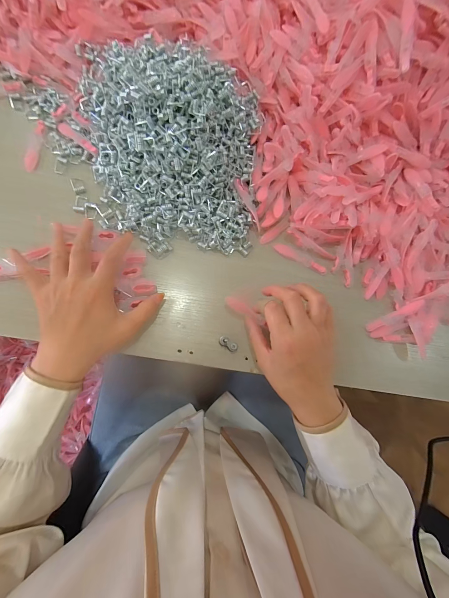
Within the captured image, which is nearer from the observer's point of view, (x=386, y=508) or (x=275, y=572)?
(x=275, y=572)

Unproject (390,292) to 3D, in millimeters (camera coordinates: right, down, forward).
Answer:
(233, -9, 372)

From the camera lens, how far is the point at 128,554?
0.19 metres

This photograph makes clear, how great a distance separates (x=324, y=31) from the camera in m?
0.35

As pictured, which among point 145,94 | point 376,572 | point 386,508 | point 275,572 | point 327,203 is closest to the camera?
point 275,572

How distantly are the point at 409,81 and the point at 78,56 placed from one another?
1.530 feet

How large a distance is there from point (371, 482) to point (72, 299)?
1.206 ft

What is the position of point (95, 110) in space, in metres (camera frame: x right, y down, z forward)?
(-0.170, -0.249, 0.348)

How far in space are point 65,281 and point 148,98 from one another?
235 millimetres

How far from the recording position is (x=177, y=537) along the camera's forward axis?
0.20 metres

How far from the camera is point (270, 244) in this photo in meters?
0.37

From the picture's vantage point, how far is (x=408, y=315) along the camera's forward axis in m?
0.36

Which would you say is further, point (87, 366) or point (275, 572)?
point (87, 366)

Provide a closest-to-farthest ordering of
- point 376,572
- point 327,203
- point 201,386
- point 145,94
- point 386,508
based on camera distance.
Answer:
1. point 376,572
2. point 386,508
3. point 145,94
4. point 327,203
5. point 201,386

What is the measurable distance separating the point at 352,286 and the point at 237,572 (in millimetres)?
329

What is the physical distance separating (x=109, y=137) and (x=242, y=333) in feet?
1.01

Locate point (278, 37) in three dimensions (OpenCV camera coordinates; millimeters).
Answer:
(78, -375, 379)

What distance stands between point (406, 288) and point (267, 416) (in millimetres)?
308

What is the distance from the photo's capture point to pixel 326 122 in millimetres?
389

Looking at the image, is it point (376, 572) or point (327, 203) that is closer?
point (376, 572)

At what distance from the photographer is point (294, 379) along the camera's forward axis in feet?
0.88

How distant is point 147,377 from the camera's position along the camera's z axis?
19.65 inches

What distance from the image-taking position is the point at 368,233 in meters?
0.35
